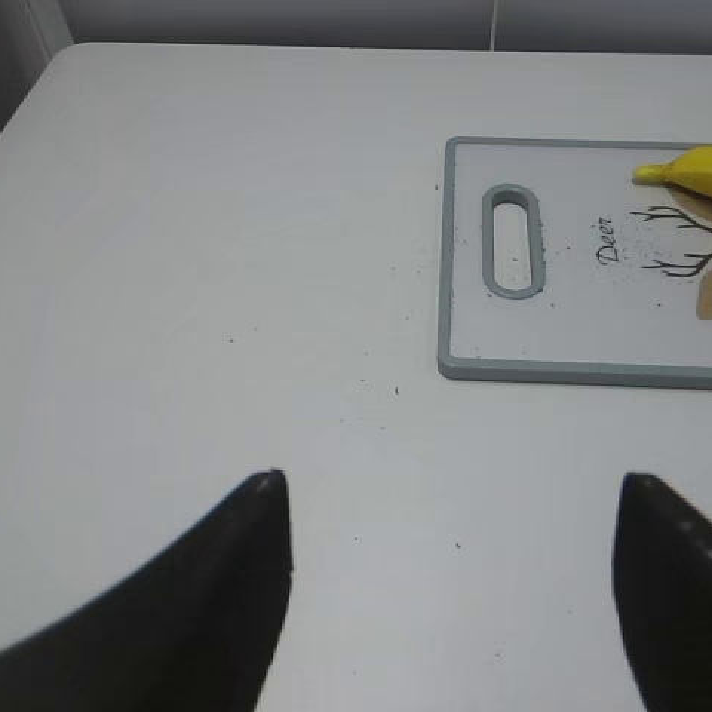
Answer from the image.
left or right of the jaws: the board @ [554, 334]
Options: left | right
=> right
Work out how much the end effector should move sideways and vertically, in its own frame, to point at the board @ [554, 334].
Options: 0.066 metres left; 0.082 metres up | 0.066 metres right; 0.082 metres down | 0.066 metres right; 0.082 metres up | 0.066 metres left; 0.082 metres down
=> 0.066 metres right; 0.082 metres down
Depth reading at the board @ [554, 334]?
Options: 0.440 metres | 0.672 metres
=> 0.440 metres
